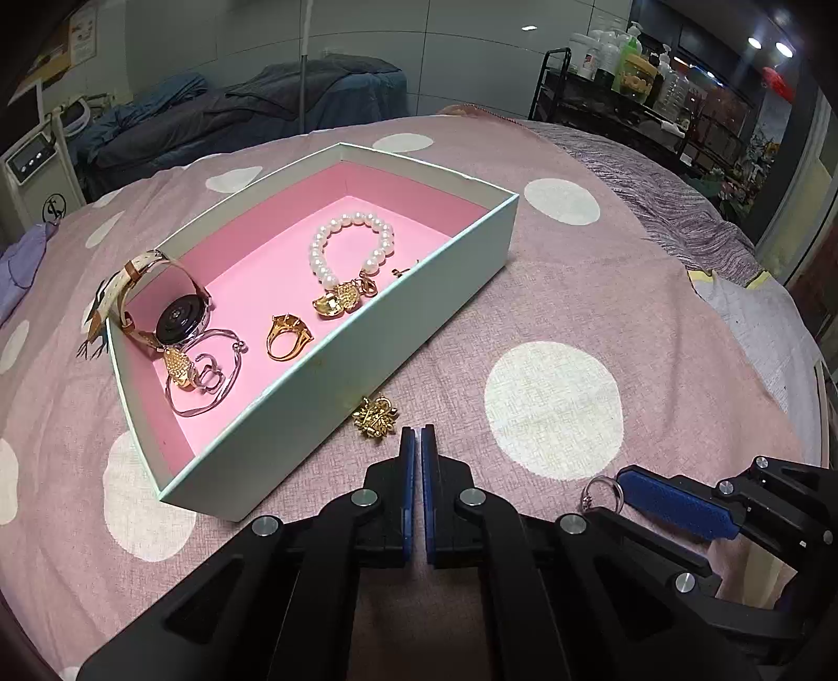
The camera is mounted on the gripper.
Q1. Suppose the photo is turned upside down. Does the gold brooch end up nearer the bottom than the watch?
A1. no

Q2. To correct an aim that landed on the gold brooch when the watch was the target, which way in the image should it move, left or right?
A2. left

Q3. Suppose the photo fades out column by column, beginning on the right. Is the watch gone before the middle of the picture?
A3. no

